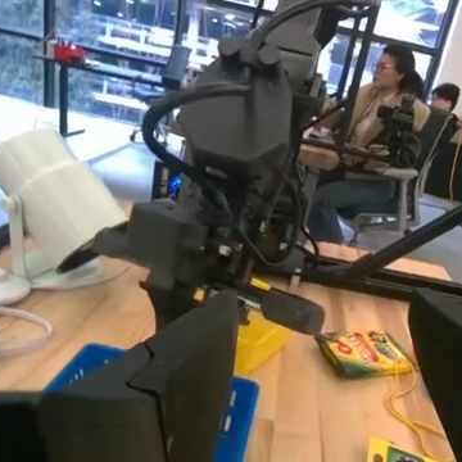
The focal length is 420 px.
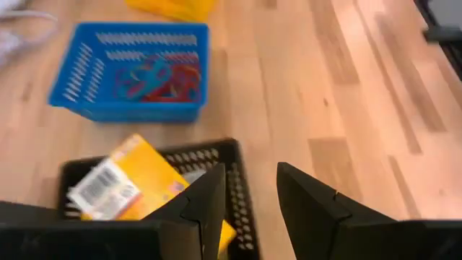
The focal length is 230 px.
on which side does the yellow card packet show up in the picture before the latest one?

right

